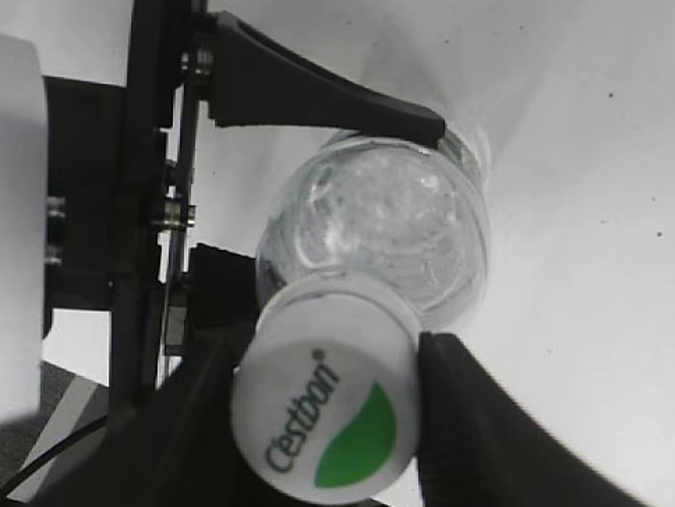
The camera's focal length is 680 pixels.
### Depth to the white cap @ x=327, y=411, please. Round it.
0.11 m

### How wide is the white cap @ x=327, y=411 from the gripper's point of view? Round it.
0.03 m

